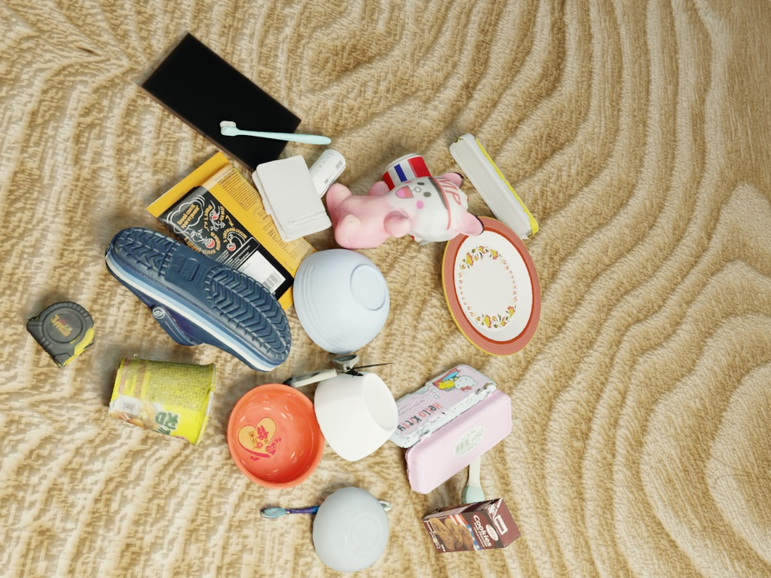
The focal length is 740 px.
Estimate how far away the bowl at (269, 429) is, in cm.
92.8
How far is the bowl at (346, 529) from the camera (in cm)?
93.5
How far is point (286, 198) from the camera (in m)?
1.02
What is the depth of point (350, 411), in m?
0.93
